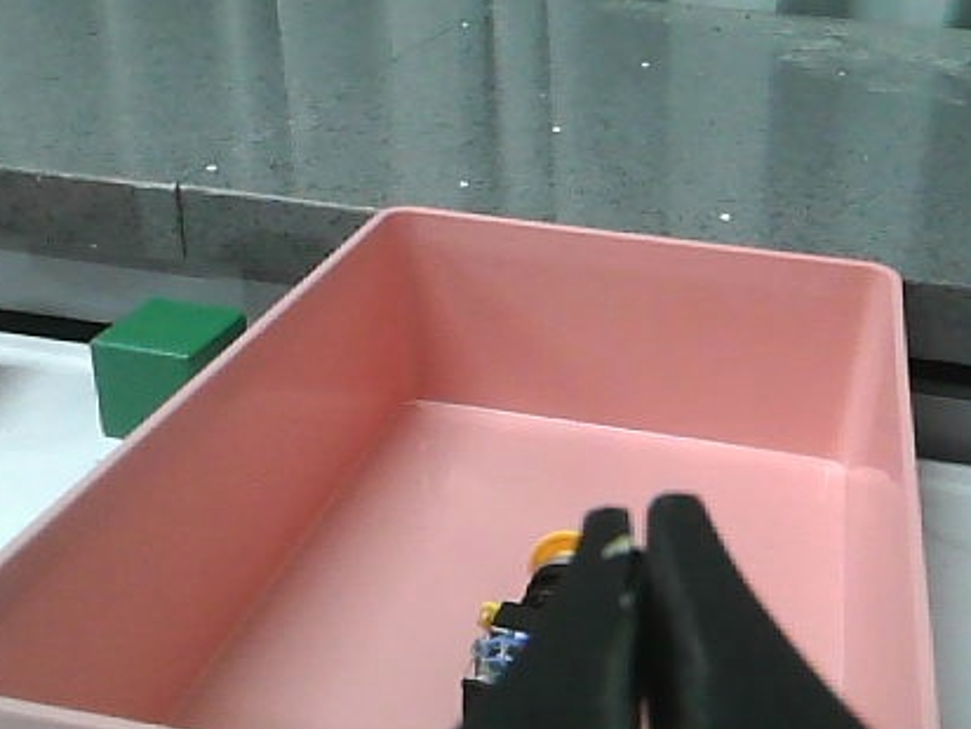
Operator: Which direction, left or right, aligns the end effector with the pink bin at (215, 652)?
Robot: left
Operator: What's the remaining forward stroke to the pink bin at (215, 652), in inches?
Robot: about 9.1 in
